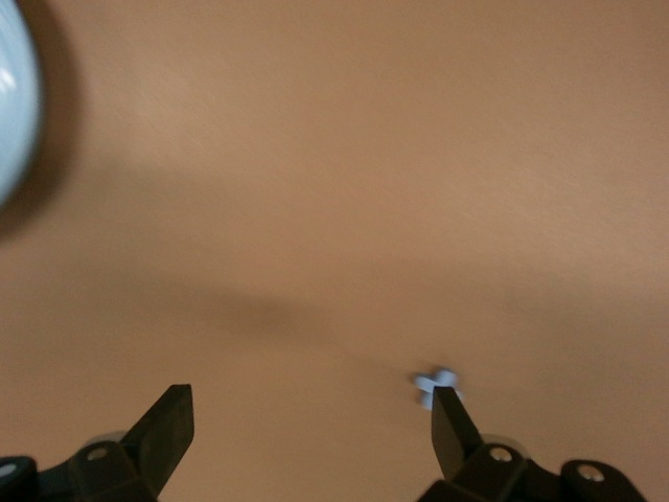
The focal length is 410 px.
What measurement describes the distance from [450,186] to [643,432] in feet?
0.70

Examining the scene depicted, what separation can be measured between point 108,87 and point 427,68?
0.20 metres

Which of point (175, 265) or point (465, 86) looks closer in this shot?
point (465, 86)

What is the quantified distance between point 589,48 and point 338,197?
17.5 centimetres

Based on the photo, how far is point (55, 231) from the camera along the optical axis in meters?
0.27

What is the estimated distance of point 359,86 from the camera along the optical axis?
0.25m

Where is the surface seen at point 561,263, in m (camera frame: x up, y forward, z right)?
(-0.005, 0.259, 0.144)

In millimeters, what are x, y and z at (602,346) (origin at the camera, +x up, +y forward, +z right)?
(-61, 266, 176)

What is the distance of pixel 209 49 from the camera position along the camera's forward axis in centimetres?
24.8

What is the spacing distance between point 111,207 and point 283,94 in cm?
13.4

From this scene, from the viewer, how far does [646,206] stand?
253 millimetres

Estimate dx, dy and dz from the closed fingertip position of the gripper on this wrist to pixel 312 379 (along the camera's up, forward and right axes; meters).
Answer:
(-0.022, 0.111, -0.007)

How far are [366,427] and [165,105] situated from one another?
0.820 feet

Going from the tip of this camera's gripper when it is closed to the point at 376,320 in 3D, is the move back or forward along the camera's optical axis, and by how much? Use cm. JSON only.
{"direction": "forward", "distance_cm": 10.4}

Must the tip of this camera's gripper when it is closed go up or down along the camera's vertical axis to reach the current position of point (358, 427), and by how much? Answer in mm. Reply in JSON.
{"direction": "down", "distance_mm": 57}

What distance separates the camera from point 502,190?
0.25 metres

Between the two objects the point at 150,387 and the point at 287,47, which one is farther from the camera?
the point at 150,387

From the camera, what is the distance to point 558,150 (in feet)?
0.82

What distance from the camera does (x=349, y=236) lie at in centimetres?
26.1

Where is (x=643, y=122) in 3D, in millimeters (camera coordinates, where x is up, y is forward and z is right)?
(81, 246, 187)

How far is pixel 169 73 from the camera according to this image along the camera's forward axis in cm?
25.0

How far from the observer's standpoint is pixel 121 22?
247 mm

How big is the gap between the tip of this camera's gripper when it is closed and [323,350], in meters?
0.11

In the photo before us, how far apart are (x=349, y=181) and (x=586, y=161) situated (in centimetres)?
14.8
